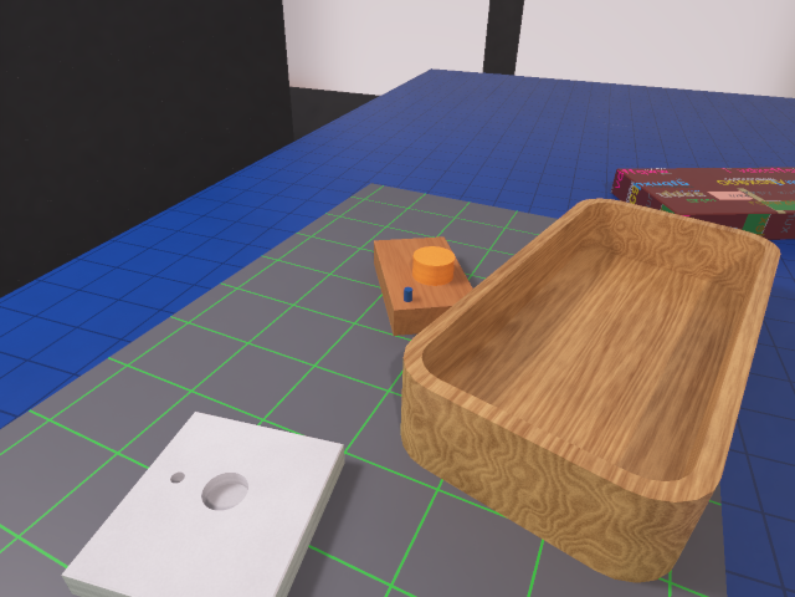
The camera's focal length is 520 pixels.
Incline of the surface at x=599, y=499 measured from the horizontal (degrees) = 90°
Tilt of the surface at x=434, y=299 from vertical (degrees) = 90°
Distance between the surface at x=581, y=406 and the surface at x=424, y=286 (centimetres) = 9.6 centimeters
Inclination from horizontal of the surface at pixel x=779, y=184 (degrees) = 0°
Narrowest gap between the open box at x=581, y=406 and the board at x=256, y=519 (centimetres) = 2.3 centimeters
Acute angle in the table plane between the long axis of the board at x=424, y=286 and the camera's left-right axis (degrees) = 80°
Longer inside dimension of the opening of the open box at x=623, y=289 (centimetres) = 19.5 centimeters
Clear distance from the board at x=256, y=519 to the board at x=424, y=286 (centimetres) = 8.0 centimeters
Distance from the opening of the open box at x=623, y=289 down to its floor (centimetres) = 3.1 centimeters
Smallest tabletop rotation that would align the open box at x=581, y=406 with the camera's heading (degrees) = 36°
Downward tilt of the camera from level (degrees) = 32°
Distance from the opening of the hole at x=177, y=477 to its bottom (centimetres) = 0.5 centimeters
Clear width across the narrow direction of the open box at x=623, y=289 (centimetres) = 8.9 centimeters
